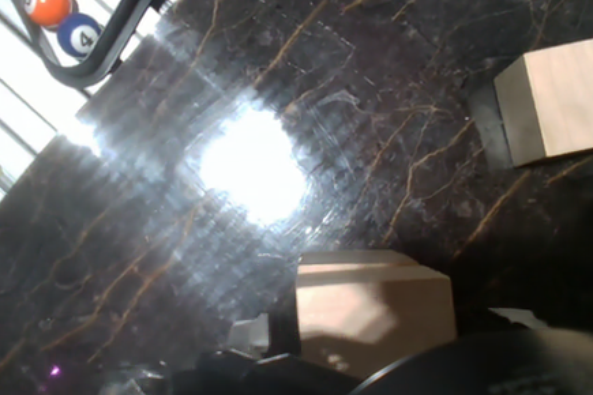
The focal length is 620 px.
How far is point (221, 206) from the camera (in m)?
0.350
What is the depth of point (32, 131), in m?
0.364
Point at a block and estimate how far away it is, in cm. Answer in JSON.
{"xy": [567, 87], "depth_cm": 29.1}
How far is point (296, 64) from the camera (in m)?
0.350
